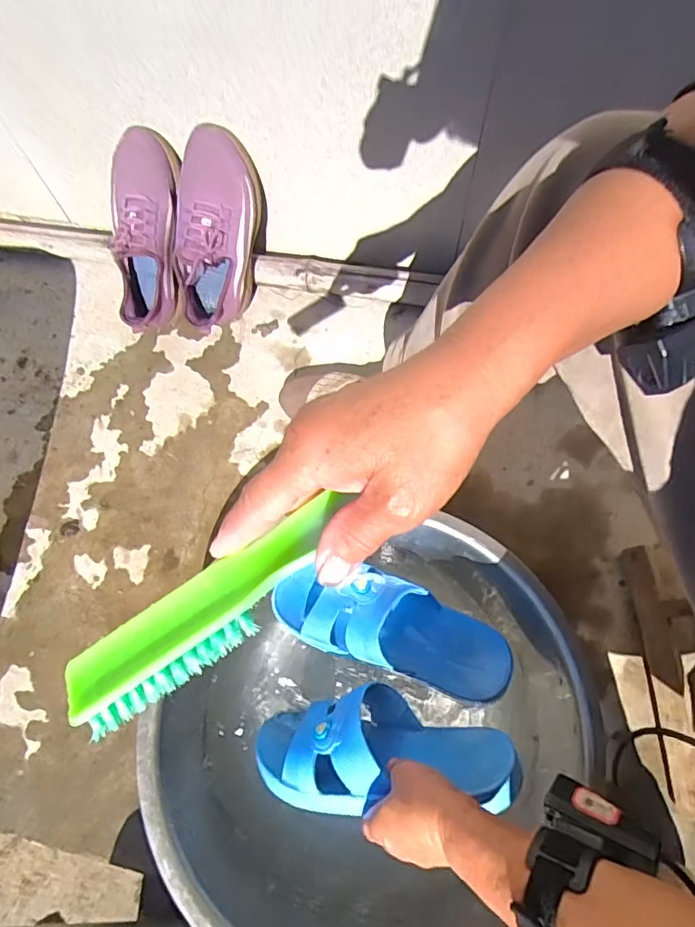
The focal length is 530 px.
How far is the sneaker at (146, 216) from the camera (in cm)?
68.6
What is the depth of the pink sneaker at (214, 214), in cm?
67.2
